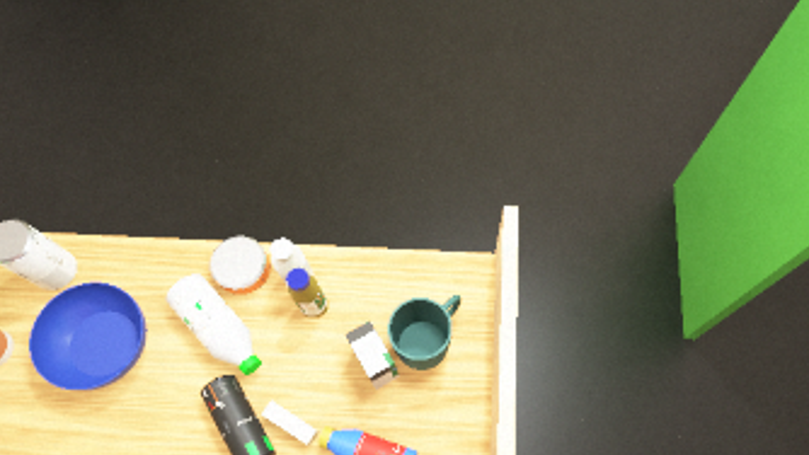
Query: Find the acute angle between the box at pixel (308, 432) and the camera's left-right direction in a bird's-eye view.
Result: Roughly 33 deg
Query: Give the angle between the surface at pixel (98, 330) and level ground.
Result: Roughly 0 deg
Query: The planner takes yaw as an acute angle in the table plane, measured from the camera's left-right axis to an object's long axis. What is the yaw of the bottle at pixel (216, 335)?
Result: Roughly 48 deg
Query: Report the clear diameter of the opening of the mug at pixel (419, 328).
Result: Roughly 3 in
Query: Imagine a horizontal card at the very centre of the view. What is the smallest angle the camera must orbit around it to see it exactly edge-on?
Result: Roughly 65 deg
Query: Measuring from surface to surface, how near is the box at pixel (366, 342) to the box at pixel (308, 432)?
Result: Roughly 4 in
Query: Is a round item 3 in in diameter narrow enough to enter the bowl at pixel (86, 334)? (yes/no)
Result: Yes
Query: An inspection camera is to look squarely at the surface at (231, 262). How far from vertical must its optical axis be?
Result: Roughly 0 deg
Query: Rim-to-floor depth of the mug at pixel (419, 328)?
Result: Roughly 4 in
